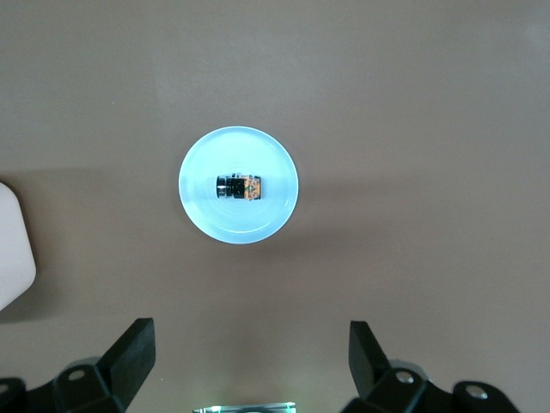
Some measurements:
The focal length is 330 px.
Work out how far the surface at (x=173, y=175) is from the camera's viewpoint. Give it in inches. 20.8 in
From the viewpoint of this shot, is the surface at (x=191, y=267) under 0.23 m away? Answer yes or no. no
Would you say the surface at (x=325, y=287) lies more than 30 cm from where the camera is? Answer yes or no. yes
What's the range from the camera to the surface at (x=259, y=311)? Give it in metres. 0.589 m
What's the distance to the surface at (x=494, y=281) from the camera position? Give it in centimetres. 58.4 cm
